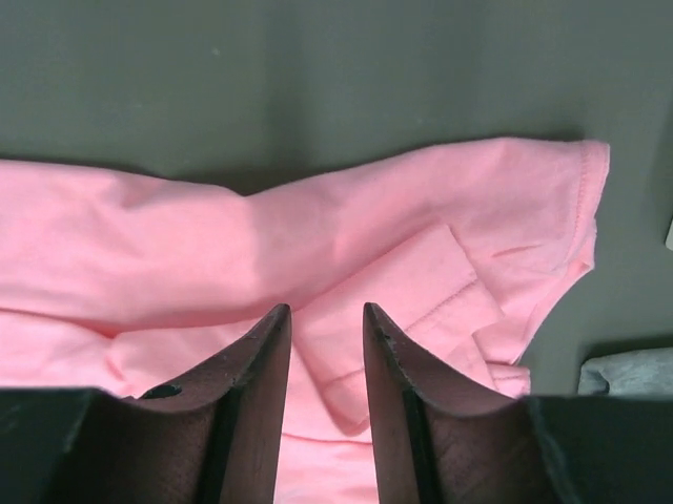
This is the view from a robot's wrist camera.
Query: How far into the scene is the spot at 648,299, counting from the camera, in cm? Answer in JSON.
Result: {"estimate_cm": 21.3}
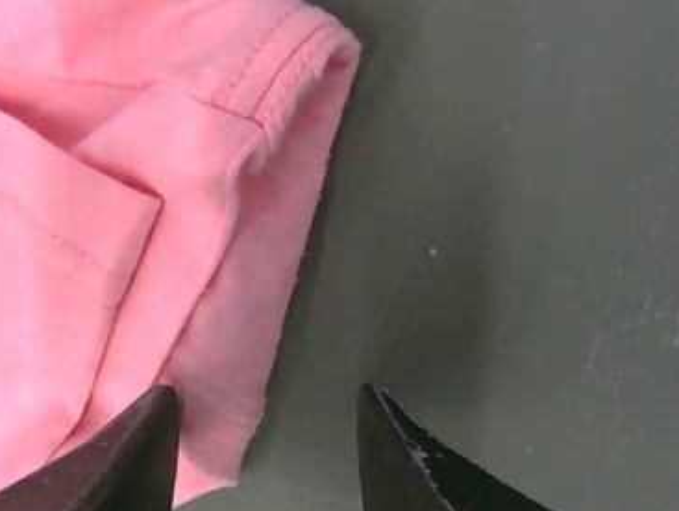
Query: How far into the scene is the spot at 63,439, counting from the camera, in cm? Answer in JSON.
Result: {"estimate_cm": 15.1}
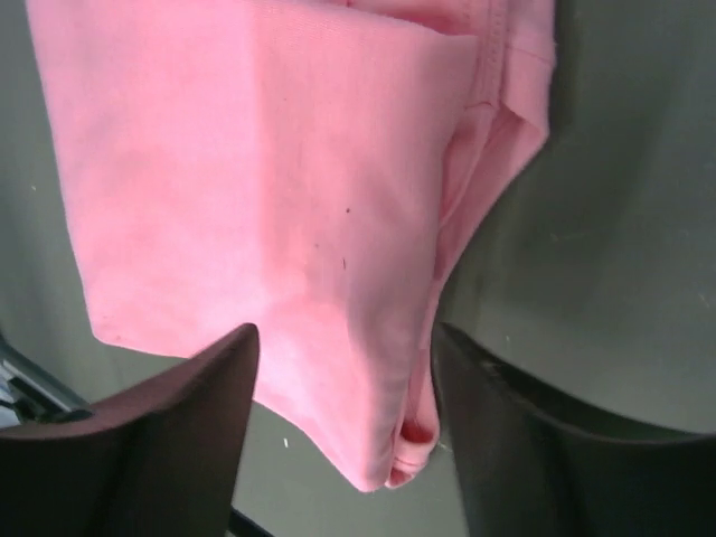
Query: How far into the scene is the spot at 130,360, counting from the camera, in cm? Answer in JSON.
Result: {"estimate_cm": 33.8}
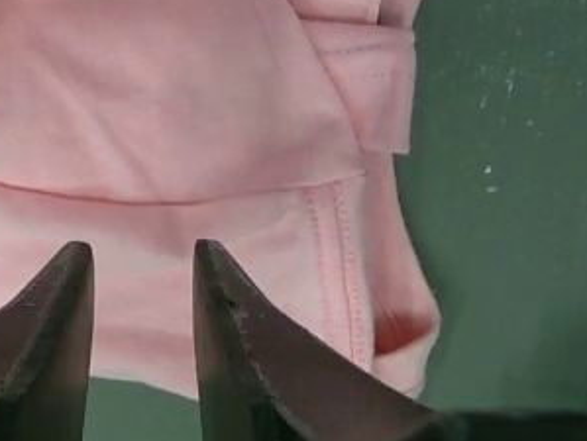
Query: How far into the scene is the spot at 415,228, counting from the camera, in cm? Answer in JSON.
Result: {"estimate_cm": 20.8}
